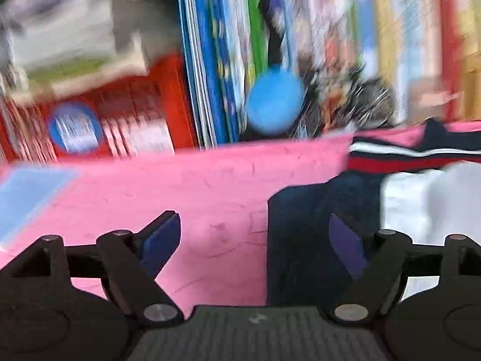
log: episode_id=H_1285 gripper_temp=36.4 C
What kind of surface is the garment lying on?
A flat pink surface

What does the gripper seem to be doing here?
It seems to be handling or folding a piece of clothing.

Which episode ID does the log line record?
The log line records episode ID H_1285.

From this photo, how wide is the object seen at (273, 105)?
66 mm

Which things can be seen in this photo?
A dark navy and white garment, a red basket, a row of books or folders, a round blue object and a flat light blue item are in view, with the black gripper in front.

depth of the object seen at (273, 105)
373 mm

